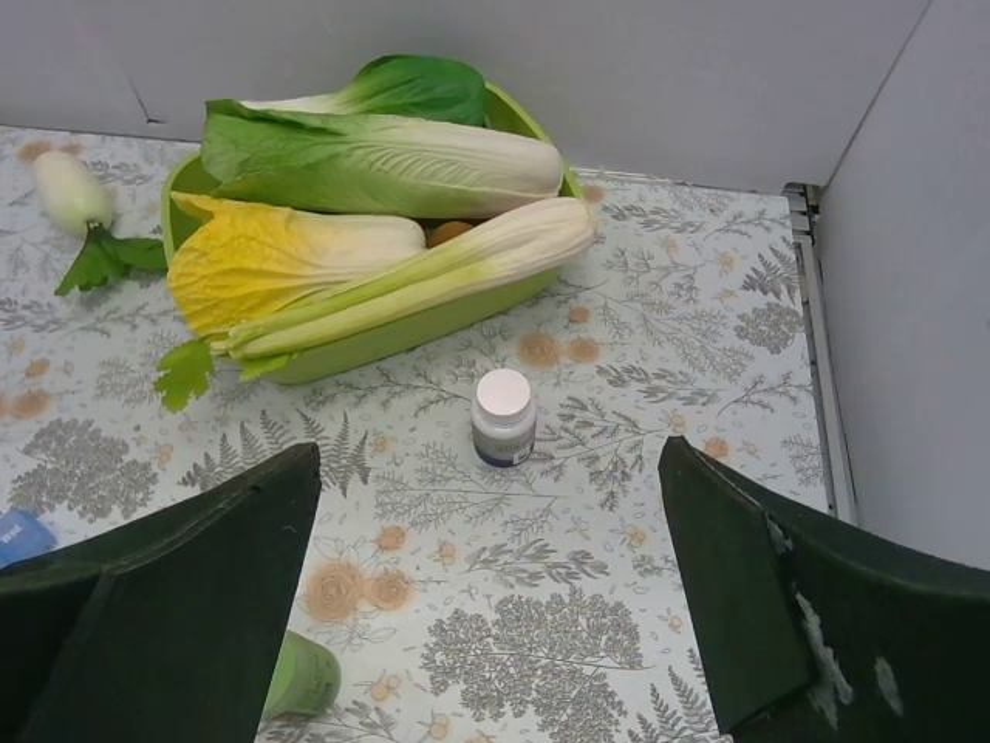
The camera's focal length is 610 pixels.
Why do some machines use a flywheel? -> A flywheel stores rotational energy and smooths out changes in speed.
How far should you strafe to line up with the spot at (302, 674)? Tell me briefly. -> Estimate: 10.7 centimetres to the left.
how far do the fingers have to go forward to get to the white-capped bottle at (505, 418)
Tell me briefly. -> Close to 17.3 centimetres.
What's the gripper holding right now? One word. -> Nothing
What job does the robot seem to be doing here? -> It looks like a tabletop pick-and-place job, probably reaching for the small bottle between the open jaws.
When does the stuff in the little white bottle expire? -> I can't tell the expiry date from this photo.
